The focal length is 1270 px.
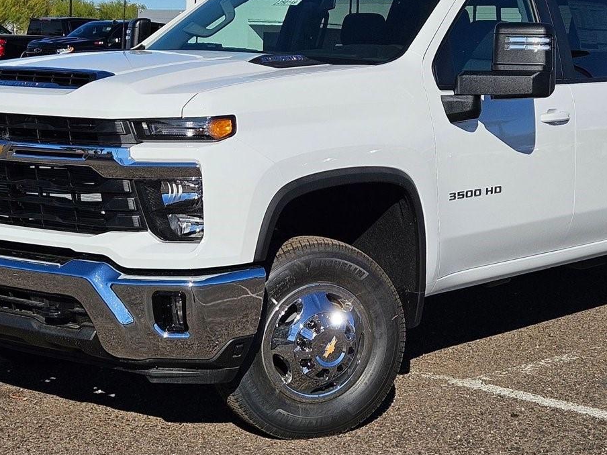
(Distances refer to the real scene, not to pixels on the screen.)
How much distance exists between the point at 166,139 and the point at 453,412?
188cm

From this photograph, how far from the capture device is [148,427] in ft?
17.5

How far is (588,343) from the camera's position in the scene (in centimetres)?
688

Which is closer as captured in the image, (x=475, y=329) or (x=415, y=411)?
(x=415, y=411)

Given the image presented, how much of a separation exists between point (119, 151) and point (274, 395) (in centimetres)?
116

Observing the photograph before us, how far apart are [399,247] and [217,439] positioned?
1.10m

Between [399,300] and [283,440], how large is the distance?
74 cm

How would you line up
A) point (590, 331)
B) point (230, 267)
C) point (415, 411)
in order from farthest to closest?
point (590, 331), point (415, 411), point (230, 267)

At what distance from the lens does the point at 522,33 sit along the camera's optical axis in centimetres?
533

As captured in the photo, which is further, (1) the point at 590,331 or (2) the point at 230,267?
(1) the point at 590,331

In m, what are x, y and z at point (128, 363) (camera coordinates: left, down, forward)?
(0.64, 0.49, 4.69)

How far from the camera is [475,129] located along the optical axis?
5561 mm

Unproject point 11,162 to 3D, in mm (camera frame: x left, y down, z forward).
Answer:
(1094, -247, 4830)

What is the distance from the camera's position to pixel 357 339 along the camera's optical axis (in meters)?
5.16

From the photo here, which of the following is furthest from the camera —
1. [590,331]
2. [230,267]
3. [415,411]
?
[590,331]

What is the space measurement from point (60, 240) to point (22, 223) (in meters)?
0.25

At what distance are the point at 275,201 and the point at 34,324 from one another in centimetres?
99

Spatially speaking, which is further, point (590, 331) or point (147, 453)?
point (590, 331)

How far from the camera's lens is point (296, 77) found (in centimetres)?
497

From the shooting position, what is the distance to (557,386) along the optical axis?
5.98 m

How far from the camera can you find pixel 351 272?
506 cm

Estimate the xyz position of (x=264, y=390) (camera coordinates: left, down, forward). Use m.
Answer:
(0.15, 0.63, 4.97)

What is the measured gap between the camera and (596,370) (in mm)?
6290
